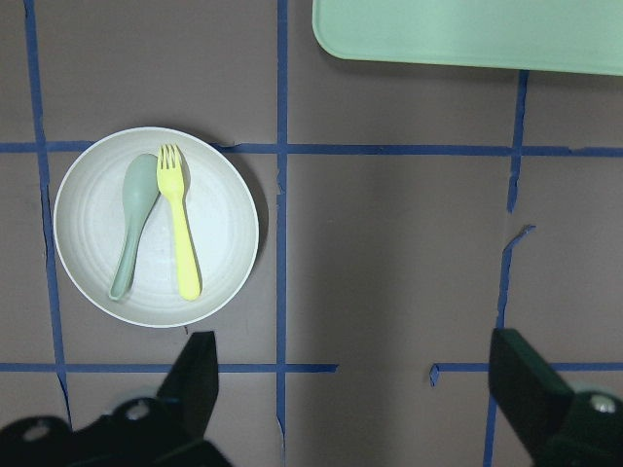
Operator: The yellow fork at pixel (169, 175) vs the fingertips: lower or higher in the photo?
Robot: The yellow fork at pixel (169, 175) is higher in the photo.
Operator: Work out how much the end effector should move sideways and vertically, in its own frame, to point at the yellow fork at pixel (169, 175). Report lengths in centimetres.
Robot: Go 16.3 centimetres left and 3.3 centimetres up.
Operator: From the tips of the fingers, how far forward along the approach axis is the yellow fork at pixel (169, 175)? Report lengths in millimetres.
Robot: The yellow fork at pixel (169, 175): 292 millimetres.
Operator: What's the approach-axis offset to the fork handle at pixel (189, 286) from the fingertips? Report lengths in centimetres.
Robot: 29.4 centimetres along the approach axis.
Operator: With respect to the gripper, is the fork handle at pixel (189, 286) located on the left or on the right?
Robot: Going by the photo, left.
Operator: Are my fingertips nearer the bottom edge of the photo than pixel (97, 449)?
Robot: No.
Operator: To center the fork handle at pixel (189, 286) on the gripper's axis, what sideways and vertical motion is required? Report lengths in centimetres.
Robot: Move 15.2 centimetres left and 8.0 centimetres down.
